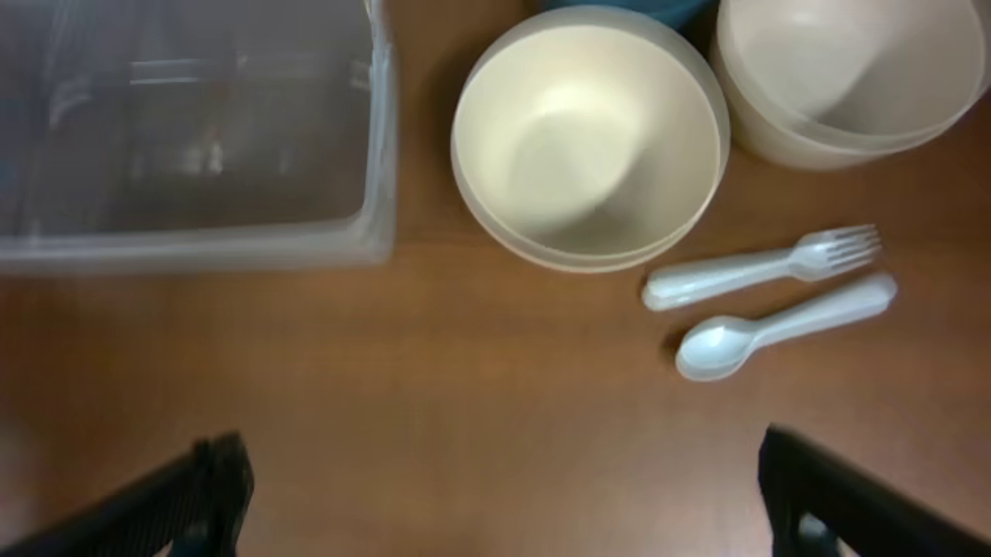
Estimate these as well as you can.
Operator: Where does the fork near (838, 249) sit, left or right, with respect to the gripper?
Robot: right
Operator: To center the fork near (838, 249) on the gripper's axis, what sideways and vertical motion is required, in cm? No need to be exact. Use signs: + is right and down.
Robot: (25, 6)
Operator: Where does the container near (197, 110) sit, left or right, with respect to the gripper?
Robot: left
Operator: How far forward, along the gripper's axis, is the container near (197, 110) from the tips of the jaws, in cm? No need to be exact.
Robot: 35
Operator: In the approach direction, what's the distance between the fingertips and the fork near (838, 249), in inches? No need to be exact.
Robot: 10
